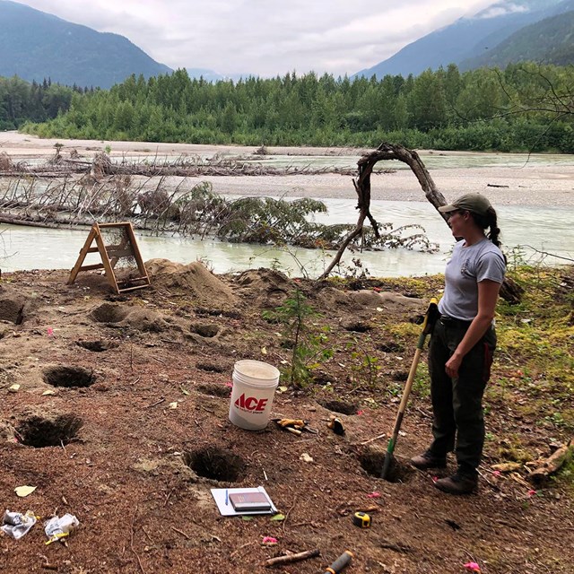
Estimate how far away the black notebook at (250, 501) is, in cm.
307.4
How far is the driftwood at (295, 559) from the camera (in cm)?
267.8
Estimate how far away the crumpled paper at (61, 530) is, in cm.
273.8
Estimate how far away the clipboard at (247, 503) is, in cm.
309.0
